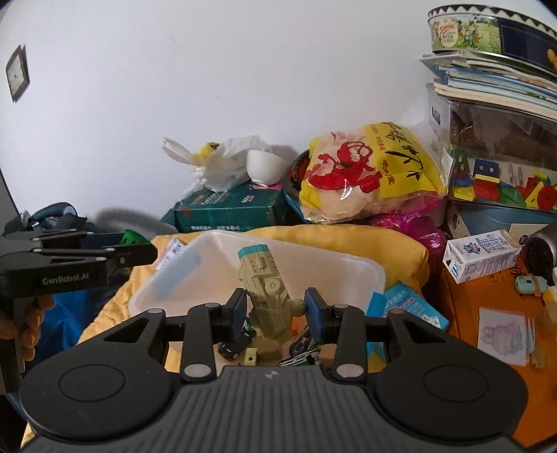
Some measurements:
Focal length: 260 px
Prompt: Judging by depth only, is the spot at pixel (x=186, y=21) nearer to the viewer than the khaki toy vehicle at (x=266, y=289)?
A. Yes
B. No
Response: B

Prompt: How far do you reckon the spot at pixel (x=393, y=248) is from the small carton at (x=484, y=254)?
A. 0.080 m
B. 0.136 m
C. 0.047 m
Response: B

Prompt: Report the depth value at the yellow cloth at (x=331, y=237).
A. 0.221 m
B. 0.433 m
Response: B

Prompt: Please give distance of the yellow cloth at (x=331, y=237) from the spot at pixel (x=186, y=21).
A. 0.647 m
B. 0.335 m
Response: A

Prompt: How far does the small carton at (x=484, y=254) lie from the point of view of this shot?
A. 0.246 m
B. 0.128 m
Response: A

